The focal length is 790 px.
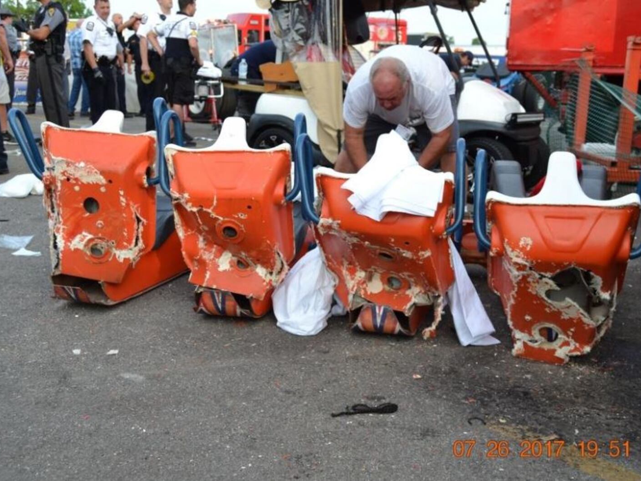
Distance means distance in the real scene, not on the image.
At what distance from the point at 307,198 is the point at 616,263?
4.98ft

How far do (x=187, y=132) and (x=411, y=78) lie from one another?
8.47 m

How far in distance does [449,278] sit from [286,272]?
2.76 feet

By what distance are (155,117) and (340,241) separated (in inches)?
59.2

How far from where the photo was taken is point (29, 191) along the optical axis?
7241 mm

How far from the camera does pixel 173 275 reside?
4.79 meters

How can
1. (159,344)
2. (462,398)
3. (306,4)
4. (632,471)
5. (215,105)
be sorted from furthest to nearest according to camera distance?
(215,105) > (306,4) > (159,344) > (462,398) > (632,471)

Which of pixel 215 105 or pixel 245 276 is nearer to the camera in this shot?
pixel 245 276

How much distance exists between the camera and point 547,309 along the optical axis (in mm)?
3486

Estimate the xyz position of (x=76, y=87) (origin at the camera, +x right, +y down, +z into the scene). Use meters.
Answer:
(-4.50, -2.82, 14.59)

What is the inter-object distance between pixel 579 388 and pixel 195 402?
1639 millimetres

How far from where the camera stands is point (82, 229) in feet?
13.9

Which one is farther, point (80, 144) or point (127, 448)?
point (80, 144)

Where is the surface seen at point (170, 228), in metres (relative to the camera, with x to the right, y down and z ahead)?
(-0.87, -0.07, 4.59)

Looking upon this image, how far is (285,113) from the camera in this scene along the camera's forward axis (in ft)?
24.9

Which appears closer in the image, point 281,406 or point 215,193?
point 281,406

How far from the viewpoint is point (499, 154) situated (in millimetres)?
6863

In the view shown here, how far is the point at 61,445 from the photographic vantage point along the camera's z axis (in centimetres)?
293

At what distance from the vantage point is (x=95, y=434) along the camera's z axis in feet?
9.86

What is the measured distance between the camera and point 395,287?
12.9 feet

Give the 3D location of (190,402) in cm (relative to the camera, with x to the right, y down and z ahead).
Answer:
(-54, 67, 327)

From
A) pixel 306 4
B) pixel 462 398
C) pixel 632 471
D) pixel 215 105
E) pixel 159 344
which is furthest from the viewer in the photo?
pixel 215 105

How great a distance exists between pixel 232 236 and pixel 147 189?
63 cm
